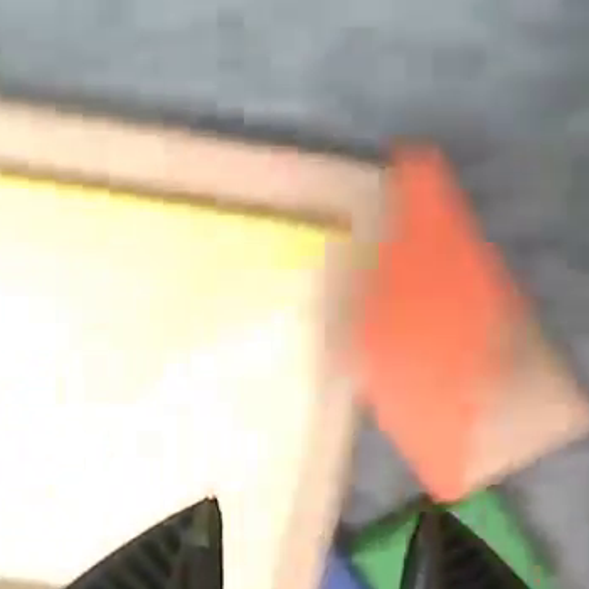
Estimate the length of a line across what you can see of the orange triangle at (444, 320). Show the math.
True span ≈ 3.8 cm
Edges: (352, 379), (511, 278)
Span in the image = sqrt((511 - 352)^2 + (379 - 278)^2) = 188 px
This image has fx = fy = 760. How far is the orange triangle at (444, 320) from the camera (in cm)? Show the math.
Depth = focal length * true span / span in the image = 760 * 3.8 / 188 = 15.4 cm
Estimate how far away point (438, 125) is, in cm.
14.5
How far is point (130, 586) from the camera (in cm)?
10.4
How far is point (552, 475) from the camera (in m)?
0.173
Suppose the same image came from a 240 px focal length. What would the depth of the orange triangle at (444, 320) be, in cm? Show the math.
Depth = focal length * true span / span in the image = 240 * 3.8 / 188 = 4.9 cm
